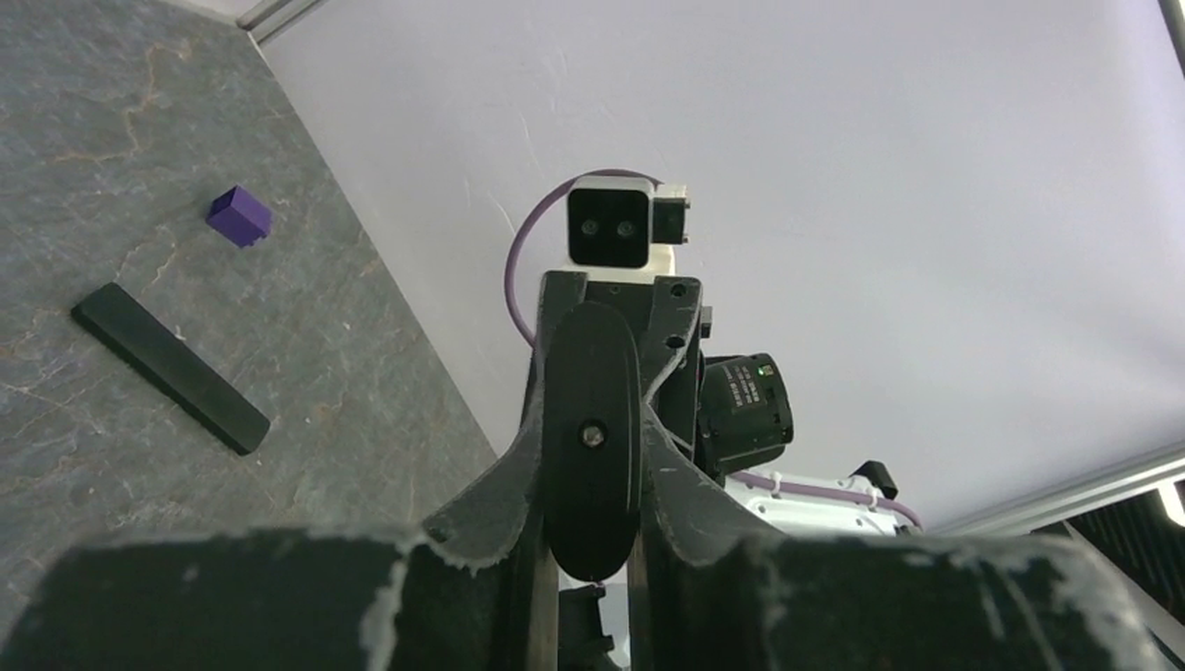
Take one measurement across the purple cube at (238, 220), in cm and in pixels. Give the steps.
Real span ≈ 4.4 cm
Edges: (225, 237), (255, 199)
Apparent span = sqrt((255 - 225)^2 + (237 - 199)^2) = 48 px
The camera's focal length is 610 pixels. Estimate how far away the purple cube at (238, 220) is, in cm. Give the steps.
Distance from the camera = focal length * real span / apparent span = 610 * 4.4 / 48 = 55.9 cm
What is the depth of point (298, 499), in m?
0.492
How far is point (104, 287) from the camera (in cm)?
40.9
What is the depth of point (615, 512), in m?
0.094
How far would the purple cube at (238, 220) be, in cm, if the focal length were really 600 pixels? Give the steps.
Distance from the camera = focal length * real span / apparent span = 600 * 4.4 / 48 = 55.0 cm
